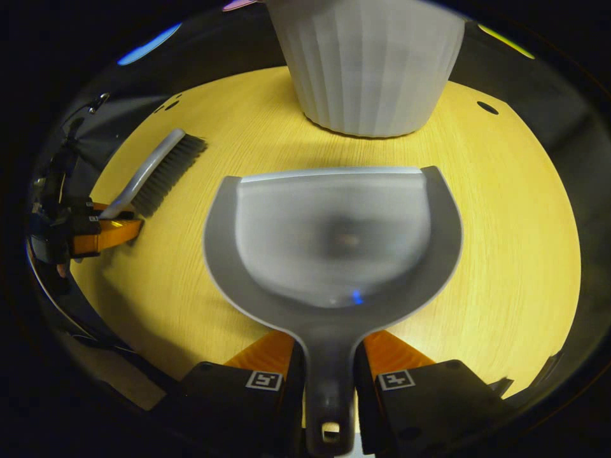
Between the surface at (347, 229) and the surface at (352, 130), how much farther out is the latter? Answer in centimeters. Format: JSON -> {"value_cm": 2.9}
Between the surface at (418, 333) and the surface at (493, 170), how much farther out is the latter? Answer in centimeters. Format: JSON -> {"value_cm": 3.7}
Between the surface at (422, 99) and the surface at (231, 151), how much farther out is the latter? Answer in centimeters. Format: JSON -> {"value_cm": 10.7}
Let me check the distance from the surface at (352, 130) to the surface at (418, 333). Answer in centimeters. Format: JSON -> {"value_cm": 23.1}
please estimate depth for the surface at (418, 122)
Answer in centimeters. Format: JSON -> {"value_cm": 17.0}
